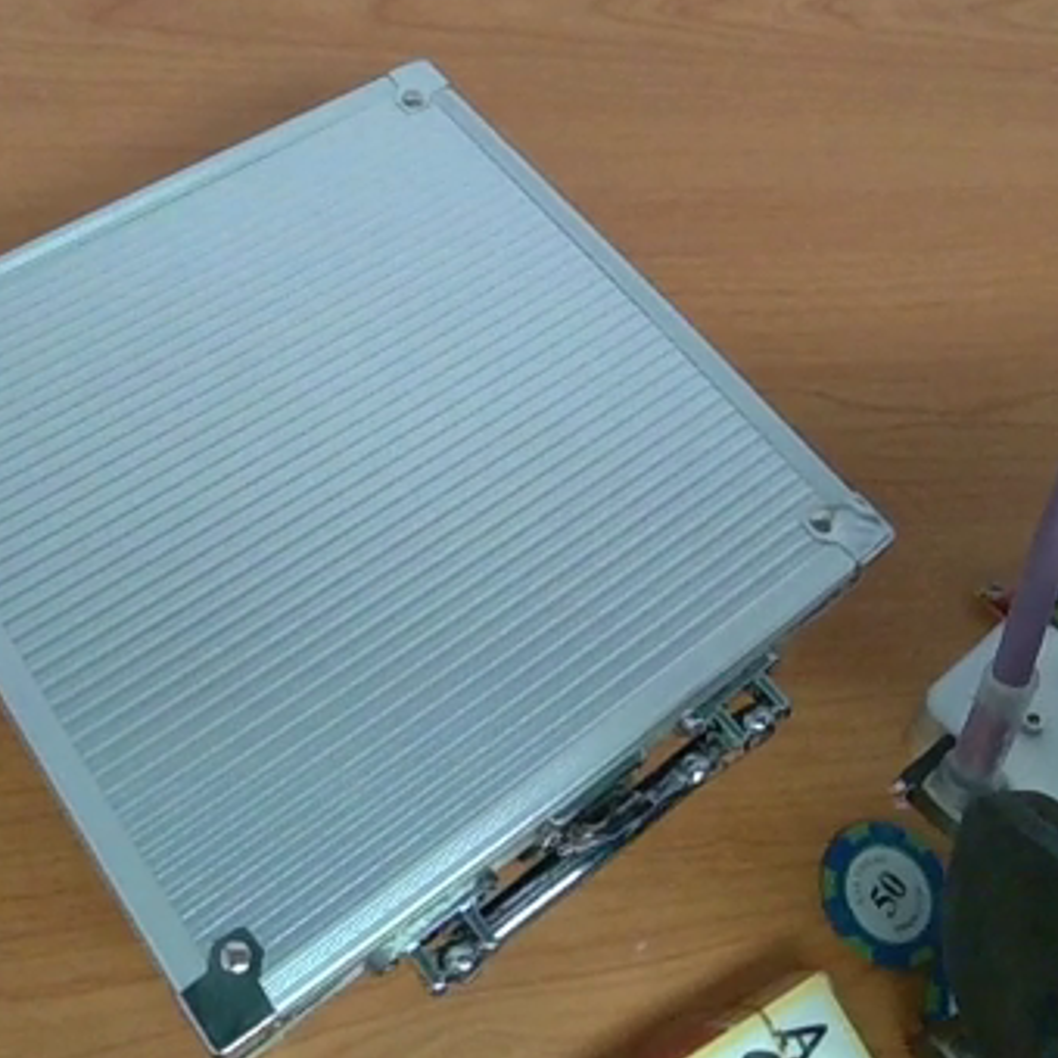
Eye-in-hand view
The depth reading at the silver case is 0.29 m.
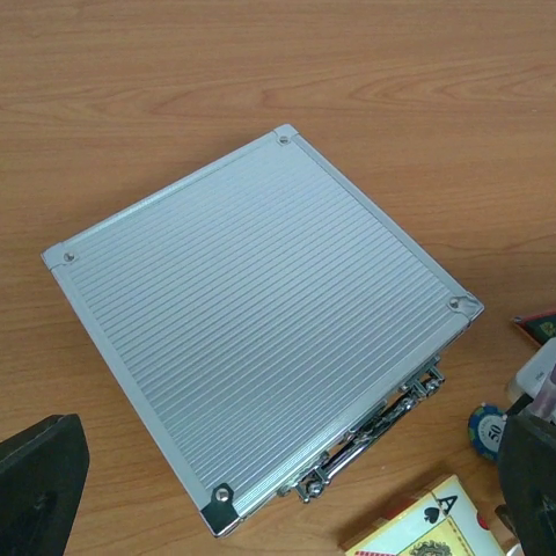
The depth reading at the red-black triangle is 0.38 m.
